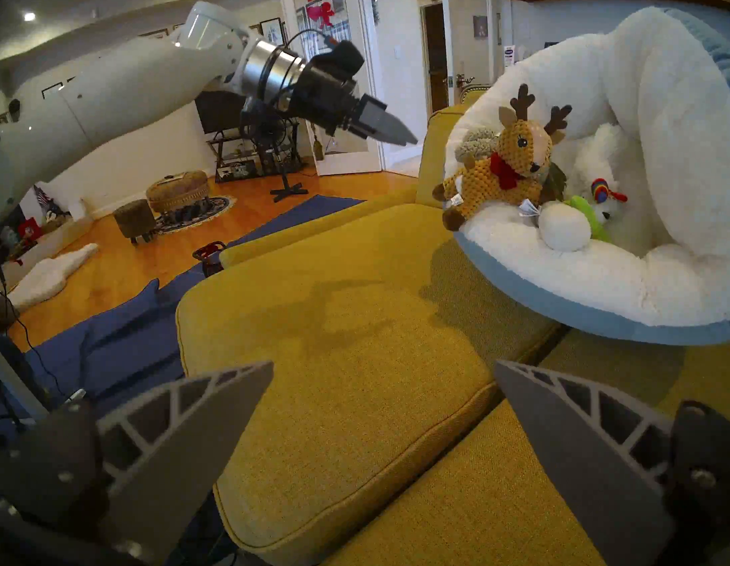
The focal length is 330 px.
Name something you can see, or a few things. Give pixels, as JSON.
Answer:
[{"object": "bed", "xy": [703, 180]}]

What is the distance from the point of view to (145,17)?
11.135 feet

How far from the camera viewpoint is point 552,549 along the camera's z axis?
0.694ft

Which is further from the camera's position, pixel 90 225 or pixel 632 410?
pixel 90 225

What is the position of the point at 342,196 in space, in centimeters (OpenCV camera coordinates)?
(-23.1, -84.2, 314.5)

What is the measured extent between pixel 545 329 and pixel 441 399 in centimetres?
19.8

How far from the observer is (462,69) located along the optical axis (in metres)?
1.592

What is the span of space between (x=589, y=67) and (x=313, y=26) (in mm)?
3611

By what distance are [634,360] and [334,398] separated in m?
0.354

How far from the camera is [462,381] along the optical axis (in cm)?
38.7

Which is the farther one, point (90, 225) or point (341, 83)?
point (90, 225)

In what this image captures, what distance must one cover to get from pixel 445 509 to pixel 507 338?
0.780 feet

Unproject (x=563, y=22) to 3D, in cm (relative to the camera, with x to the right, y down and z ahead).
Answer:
(113.2, -150.7, 152.0)

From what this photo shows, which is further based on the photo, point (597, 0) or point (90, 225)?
point (90, 225)

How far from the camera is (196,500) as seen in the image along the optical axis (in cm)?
7.4

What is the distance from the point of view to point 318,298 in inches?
21.42

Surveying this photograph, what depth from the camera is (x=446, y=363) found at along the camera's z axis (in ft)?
1.321

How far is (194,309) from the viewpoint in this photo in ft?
2.006
